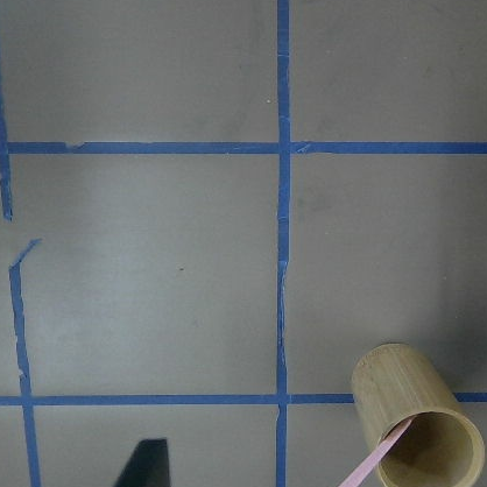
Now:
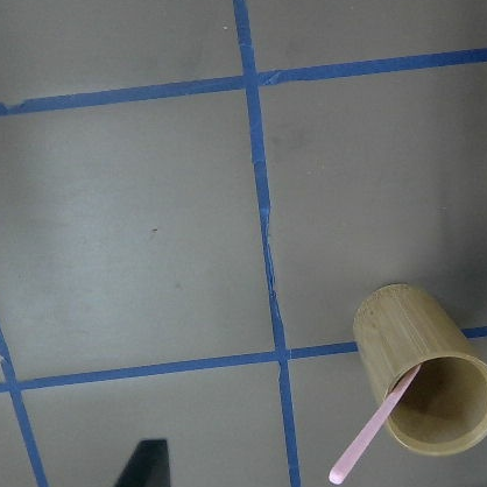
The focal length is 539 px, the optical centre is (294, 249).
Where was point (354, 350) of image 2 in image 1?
[351, 401]
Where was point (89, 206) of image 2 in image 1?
[125, 241]
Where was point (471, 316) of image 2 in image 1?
[461, 381]
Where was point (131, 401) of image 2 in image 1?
[134, 427]
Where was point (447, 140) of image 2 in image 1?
[453, 218]
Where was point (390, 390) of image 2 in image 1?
[383, 438]
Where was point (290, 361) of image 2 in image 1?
[289, 406]
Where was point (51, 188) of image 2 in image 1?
[95, 221]
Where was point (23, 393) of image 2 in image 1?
[35, 408]
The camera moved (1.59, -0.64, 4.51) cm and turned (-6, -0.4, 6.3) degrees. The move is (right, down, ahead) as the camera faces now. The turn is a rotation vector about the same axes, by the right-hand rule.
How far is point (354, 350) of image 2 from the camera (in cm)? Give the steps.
In image 1: (351, 401)
Lens distortion: small
With the camera's turn undone = (351, 401) rotated by (6, 0.4, -6.3) degrees = (366, 335)
Shift in y = 335 - 350 = -15 px
Pixels from centre = 335 - 249 = 86 px
Depth = (focal length · move down - pixels from centre · move ahead) / shift = (539 · (-0.64) - 86 · 4.51) / (-15) = (-344.96 - 387.86) / (-15) = -732.82 / (-15) = 48.9 cm
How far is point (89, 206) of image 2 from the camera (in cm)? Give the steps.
In image 1: (125, 241)
Lens distortion: small
With the camera's turn undone = (125, 241) rotated by (6, 0.4, -6.3) degrees = (125, 203)
Shift in x = 125 - 89 = 36 px
Pixels from centre = 125 - 294 = -169 px
Depth = (focal length · move right - pixels from centre · move ahead) / shift = (539 · 1.59 - (-169) · 4.51) / 36 = (857.01 - (-762.19)) / 36 = 1619.2 / 36 = 45.0 cm
